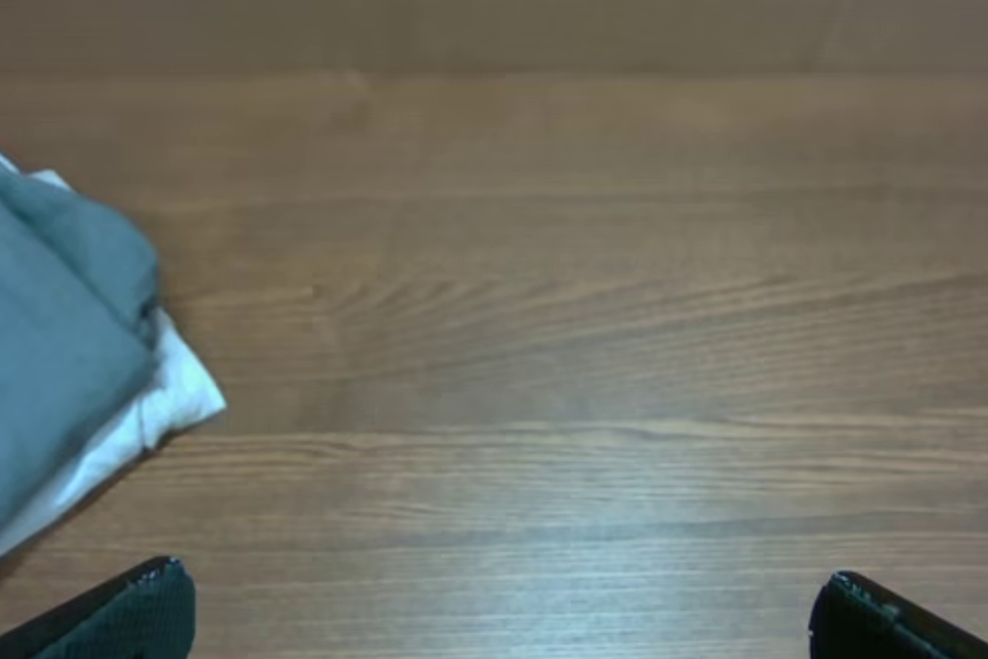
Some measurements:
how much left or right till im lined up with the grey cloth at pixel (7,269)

29.3 centimetres left

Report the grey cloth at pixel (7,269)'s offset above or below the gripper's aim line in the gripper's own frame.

4.4 centimetres down

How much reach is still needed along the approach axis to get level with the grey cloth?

29.3 centimetres

